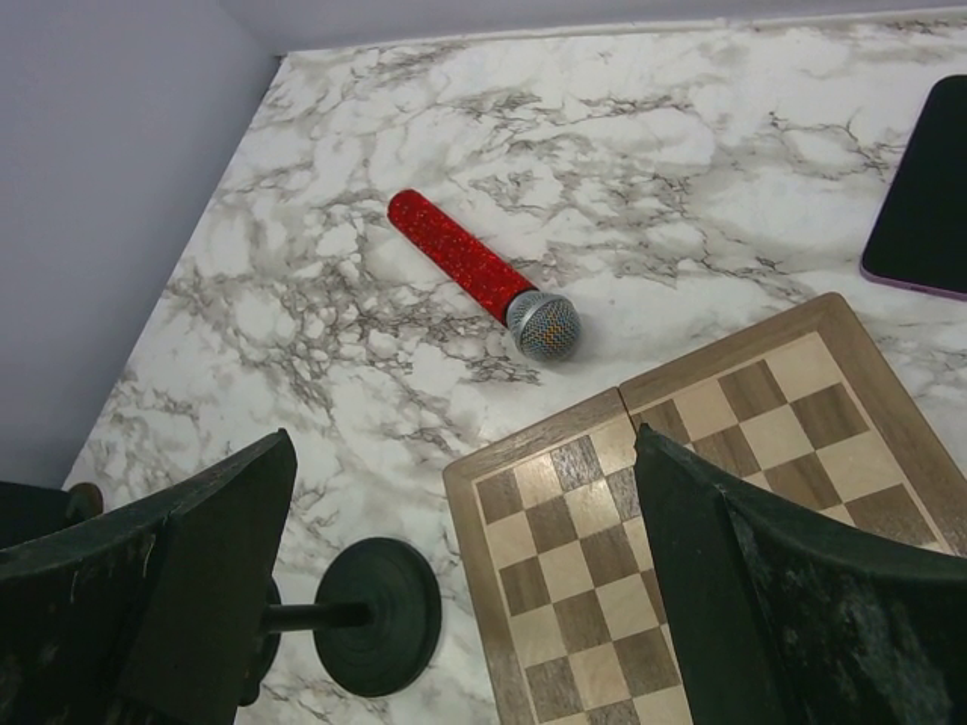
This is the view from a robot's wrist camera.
<question>If a tool sweeps the phone leftward in the camera image, does the phone get closer to the red microphone? Answer in JSON.</question>
<answer>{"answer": "yes"}</answer>
<question>Trimming the picture from its right side, which would disappear sooner: the phone or the red microphone? Answer in JSON.</question>
<answer>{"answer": "the phone"}</answer>
